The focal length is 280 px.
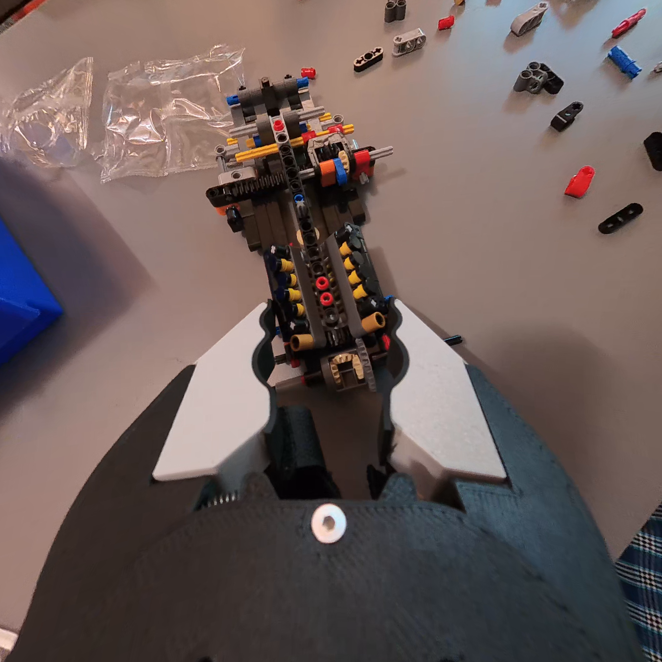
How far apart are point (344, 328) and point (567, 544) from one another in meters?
0.098

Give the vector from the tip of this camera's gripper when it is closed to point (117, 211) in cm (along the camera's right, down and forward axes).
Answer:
(-15.0, -6.9, 4.3)

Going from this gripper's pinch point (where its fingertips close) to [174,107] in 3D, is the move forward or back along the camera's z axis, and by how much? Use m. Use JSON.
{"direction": "forward", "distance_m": 0.059}

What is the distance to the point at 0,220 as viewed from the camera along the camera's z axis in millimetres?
199

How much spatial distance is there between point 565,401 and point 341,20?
1.001ft

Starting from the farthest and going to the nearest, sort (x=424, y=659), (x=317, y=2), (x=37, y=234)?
(x=317, y=2) → (x=37, y=234) → (x=424, y=659)

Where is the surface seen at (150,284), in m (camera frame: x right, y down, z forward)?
(-0.116, -0.030, 0.179)

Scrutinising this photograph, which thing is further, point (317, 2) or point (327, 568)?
point (317, 2)

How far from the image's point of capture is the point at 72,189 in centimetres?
20.4

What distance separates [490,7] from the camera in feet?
0.662

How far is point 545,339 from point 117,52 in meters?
0.385

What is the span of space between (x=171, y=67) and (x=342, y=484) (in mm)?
328

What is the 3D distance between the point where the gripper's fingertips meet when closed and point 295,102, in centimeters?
14.4

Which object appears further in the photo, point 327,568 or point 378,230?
point 378,230

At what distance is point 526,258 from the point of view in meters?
0.158

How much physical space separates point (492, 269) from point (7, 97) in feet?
1.330

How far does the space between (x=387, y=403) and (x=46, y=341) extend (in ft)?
0.728

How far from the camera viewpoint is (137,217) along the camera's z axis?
19.2cm

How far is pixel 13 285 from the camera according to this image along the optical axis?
0.154 m

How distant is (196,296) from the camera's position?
0.174 m

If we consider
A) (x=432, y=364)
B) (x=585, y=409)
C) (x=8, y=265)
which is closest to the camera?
(x=432, y=364)

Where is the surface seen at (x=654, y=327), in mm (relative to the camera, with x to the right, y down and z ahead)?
(166, -2, 142)

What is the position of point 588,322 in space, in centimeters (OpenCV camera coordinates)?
(13.6, -0.4, 14.6)

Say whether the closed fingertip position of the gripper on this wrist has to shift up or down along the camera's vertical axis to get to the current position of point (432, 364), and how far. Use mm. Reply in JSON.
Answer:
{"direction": "down", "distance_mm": 26}

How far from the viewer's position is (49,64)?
0.238m

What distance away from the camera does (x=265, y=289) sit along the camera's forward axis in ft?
0.559
